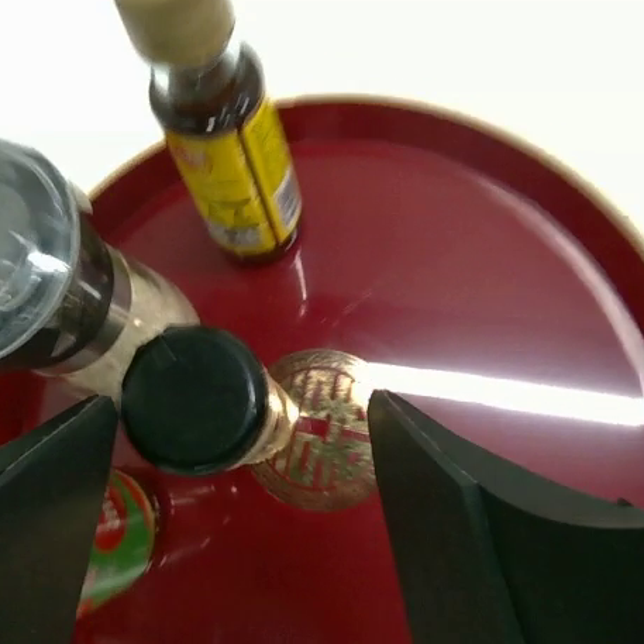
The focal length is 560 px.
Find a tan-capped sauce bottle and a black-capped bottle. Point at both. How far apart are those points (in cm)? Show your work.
Tan-capped sauce bottle: at (227, 145), depth ≈ 17.3 cm
Black-capped bottle: at (196, 399), depth ≈ 13.4 cm
Offset in the image plane ≈ 7.5 cm
Depth offset = 17.3 - 13.4 = 3.9 cm
Distance = √(offset in the image plane² + depth offset²) = √(7.5² + 3.9²) = 8.5 cm
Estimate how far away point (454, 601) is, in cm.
8.6
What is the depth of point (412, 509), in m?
0.11
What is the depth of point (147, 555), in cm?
22.5
